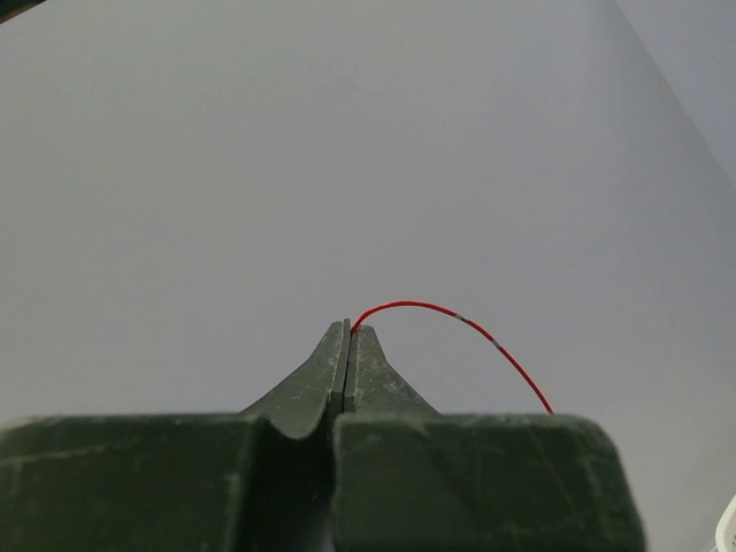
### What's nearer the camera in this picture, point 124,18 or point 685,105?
Point 124,18.

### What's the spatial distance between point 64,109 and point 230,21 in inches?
9.1 in.

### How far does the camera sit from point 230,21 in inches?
22.7 in.

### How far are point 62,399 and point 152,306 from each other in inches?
5.9 in.

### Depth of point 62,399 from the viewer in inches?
21.1 in.

